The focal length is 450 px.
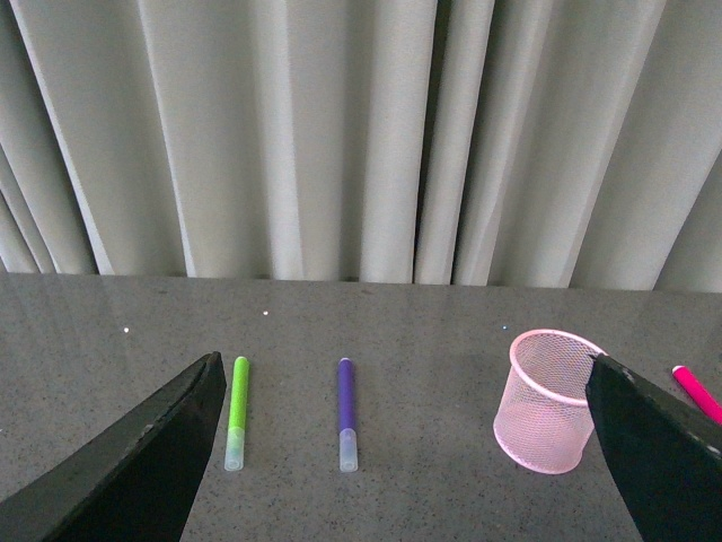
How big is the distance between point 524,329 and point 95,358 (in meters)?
0.519

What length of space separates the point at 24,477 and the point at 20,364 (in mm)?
164

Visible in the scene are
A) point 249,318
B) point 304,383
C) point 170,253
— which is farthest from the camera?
point 170,253

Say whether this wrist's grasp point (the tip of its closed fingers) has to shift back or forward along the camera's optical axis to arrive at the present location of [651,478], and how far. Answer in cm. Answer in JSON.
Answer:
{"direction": "back", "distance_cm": 2.1}

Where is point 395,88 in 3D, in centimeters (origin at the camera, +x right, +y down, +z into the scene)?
(3.9, -21.7, 51.4)

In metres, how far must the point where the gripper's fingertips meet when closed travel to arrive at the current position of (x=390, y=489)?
0.319

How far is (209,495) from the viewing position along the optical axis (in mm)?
365

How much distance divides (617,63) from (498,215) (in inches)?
8.48

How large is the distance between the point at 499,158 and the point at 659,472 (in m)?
0.529

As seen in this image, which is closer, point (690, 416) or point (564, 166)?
point (690, 416)

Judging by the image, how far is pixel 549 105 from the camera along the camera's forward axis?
56.9 cm

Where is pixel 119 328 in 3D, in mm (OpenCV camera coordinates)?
(-298, 62, 550)

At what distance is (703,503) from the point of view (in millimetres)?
70

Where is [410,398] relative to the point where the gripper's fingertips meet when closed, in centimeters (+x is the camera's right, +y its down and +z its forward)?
(4.2, 10.5, 37.0)

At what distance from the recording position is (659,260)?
0.659 meters

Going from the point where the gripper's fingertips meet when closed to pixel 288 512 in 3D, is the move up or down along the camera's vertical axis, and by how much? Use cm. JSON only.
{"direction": "down", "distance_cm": 16.5}

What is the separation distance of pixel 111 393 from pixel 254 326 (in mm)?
172

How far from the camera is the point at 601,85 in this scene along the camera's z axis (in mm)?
525

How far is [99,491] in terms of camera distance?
0.199ft

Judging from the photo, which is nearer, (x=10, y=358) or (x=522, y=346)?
(x=522, y=346)

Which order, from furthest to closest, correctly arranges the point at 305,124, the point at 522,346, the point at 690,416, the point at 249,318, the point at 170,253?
the point at 170,253
the point at 249,318
the point at 305,124
the point at 522,346
the point at 690,416

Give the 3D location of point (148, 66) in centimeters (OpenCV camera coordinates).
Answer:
(-24.1, -24.0, 50.6)

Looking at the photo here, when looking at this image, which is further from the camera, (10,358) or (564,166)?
(564,166)

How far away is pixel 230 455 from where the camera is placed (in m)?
0.390

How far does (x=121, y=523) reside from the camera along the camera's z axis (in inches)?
2.55

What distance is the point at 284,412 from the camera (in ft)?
1.463

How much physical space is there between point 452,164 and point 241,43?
0.952 ft
